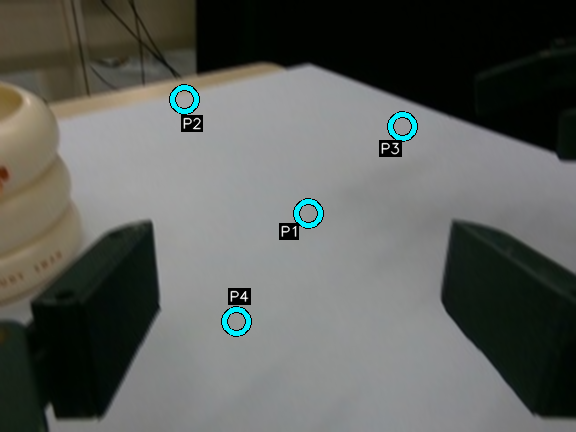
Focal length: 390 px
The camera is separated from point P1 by 32.3 centimeters.
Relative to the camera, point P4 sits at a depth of 22.7 centimeters.
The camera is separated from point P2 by 48.3 centimeters.
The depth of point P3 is 49.2 centimeters.
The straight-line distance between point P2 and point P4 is 34.4 centimeters.
